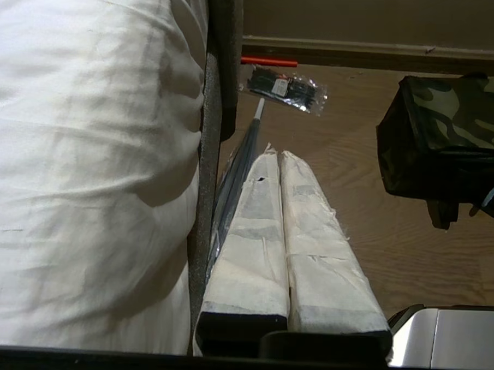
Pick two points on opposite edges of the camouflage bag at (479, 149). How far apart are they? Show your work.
True span ≈ 29.2 cm
Endpoints: (477, 73), (481, 208)
Span in pixels = sqrt((481 - 477)^2 + (208 - 73)^2) = 135 px
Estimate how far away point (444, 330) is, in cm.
45.4
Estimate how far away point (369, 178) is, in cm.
82.8
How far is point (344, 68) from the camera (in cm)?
96.0
